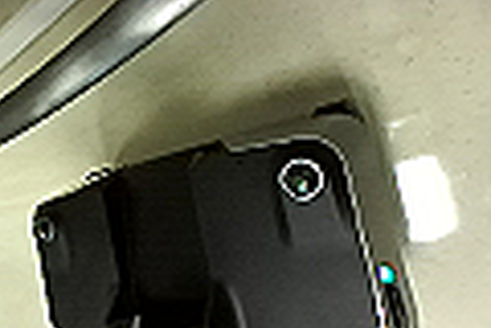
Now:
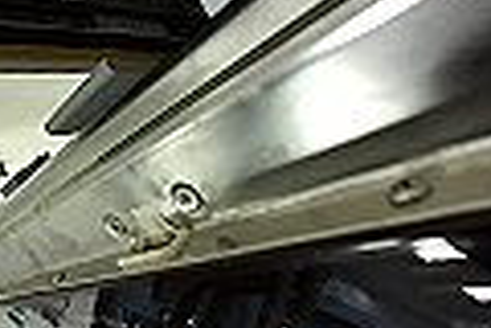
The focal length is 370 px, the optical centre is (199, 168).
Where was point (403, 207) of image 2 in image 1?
out of view
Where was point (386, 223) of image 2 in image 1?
out of view
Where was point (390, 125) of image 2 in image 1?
out of view
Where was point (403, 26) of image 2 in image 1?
out of view
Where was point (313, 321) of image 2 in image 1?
out of view
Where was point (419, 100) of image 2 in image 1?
out of view
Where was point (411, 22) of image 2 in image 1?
out of view
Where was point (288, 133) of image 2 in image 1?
out of view
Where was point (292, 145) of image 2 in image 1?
out of view
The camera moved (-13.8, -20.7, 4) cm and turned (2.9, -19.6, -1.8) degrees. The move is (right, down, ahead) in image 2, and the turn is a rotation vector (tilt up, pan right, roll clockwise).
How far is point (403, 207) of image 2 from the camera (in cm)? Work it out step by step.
Same point in image 1: out of view, so can't triangulate
Depth ≈ 14.9 cm
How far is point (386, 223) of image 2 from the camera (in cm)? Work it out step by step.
Same point in image 1: out of view, so can't triangulate
Depth ≈ 15.1 cm
